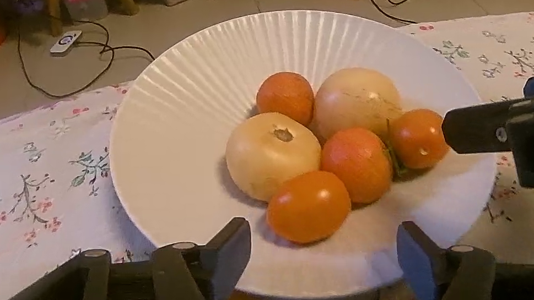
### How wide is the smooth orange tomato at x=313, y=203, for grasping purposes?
1.2 in

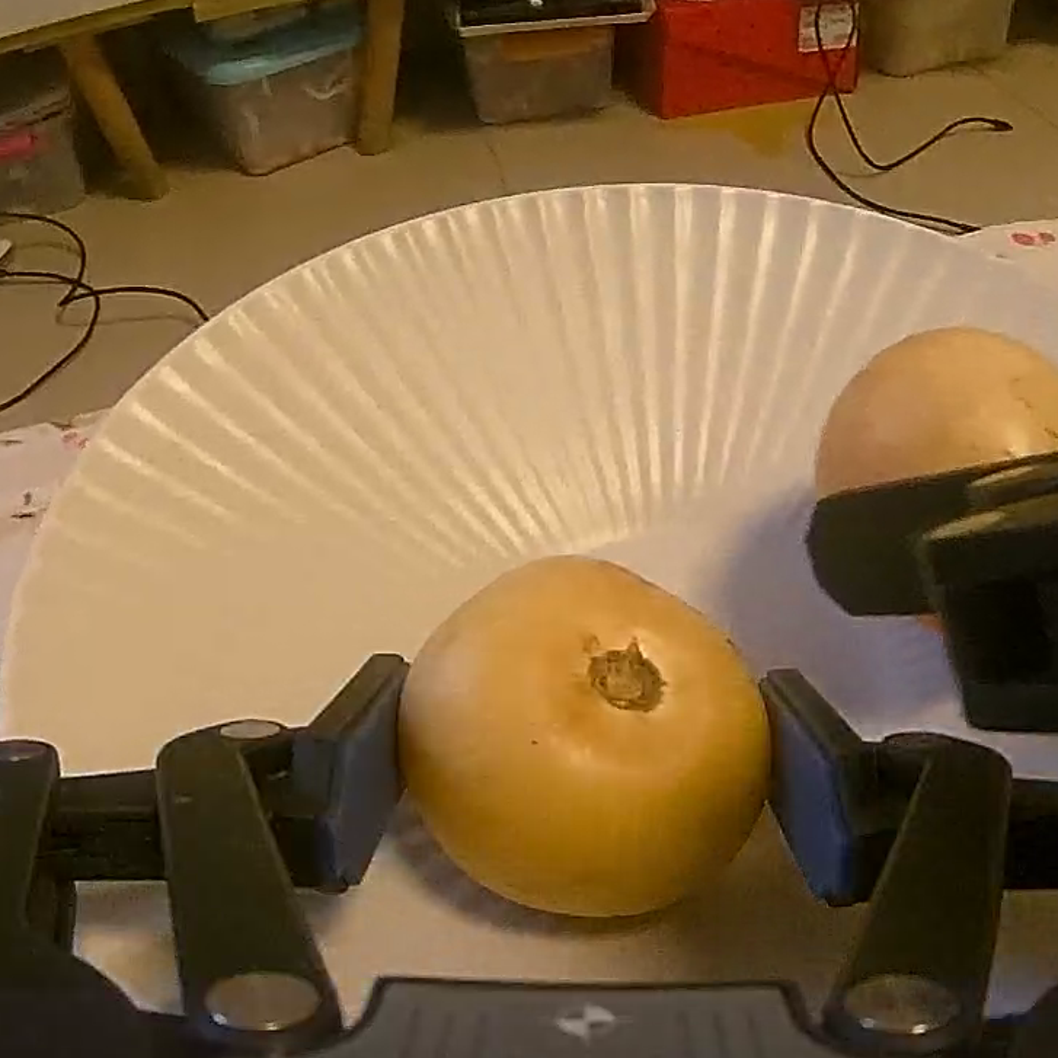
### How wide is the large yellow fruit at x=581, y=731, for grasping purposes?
1.9 in

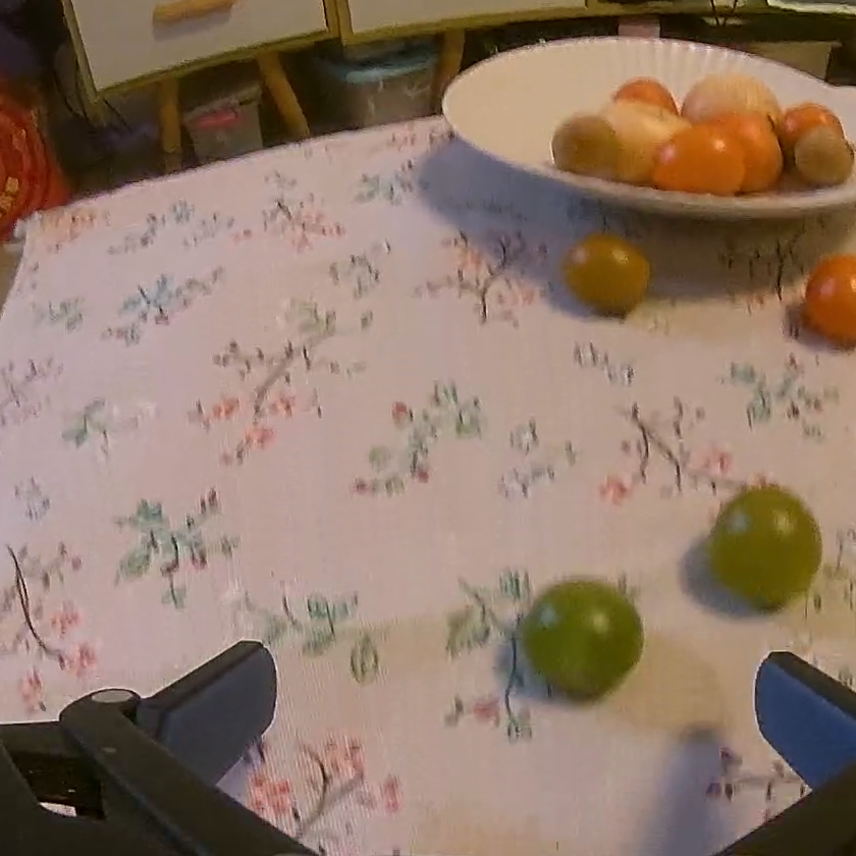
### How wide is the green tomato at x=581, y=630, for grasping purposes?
1.0 in

